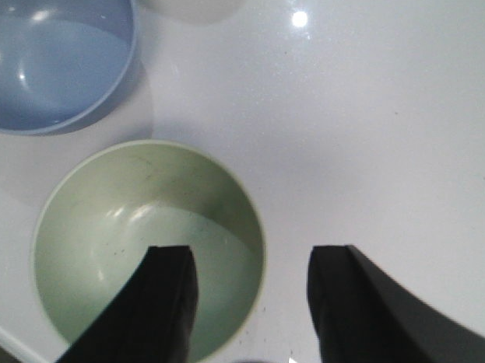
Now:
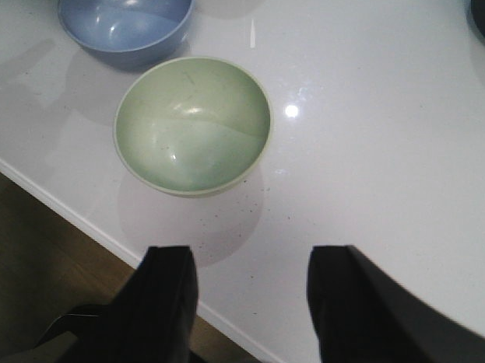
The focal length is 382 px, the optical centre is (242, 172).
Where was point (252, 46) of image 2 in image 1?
[238, 70]
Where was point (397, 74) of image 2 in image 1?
[446, 114]
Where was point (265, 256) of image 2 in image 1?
out of view
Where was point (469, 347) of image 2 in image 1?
on the gripper
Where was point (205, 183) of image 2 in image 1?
hidden
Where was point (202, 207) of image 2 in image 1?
hidden
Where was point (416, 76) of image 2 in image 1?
[472, 117]
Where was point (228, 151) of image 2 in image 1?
[206, 254]
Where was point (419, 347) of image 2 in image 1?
on the gripper
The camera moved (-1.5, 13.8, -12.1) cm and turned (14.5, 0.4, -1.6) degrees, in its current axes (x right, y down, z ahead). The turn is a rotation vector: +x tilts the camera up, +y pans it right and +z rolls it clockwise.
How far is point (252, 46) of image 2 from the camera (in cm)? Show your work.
Match in image 1: (238, 70)
Lens distortion: small
Without the rotation = (238, 70) rotated by (-14.5, -0.4, 1.6) degrees = (237, 169)
Shift in y = 169 − 46 = 123 px
Pixels from centre = 169 − 172 = -3 px
Depth = (focal length × move down − pixels from centre × move ahead) / shift = (382 × 13.8 − (-3) × (-12.1)) / 123 = (5271.6 − 36.3) / 123 = 5235.3 / 123 = 42.6 cm
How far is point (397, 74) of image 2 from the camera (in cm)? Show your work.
Match in image 1: (446, 114)
Lens distortion: small
Without the rotation = (446, 114) rotated by (-14.5, -0.4, 1.6) degrees = (442, 217)
Shift in y = 217 − 74 = 143 px
Pixels from centre = 217 − 172 = 45 px
Depth = (focal length × move down − pixels from centre × move ahead) / shift = (382 × 13.8 − 45 × (-12.1)) / 143 = (5271.6 − (-544.5)) / 143 = 5816.1 / 143 = 40.7 cm
